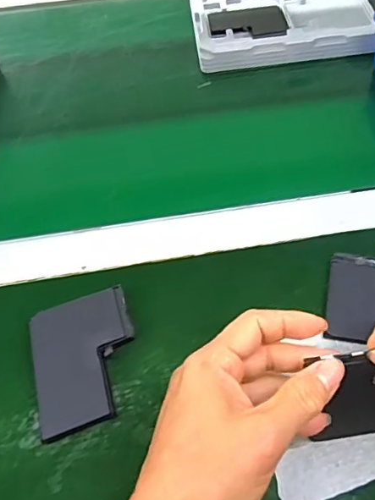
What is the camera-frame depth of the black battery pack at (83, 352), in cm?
33.3
